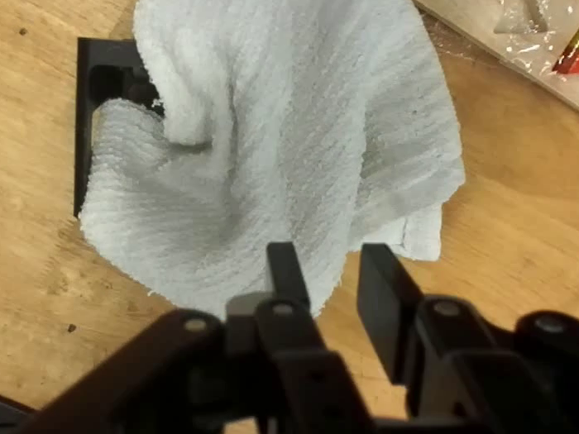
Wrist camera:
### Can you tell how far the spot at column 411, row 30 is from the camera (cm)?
23.9 cm.

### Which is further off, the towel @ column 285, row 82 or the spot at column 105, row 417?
The towel @ column 285, row 82.

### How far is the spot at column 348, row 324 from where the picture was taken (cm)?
44.6 cm.

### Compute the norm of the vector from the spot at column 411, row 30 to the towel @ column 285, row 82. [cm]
5.2 cm.

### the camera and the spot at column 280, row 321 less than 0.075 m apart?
No.

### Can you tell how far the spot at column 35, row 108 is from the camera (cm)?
36.3 cm.

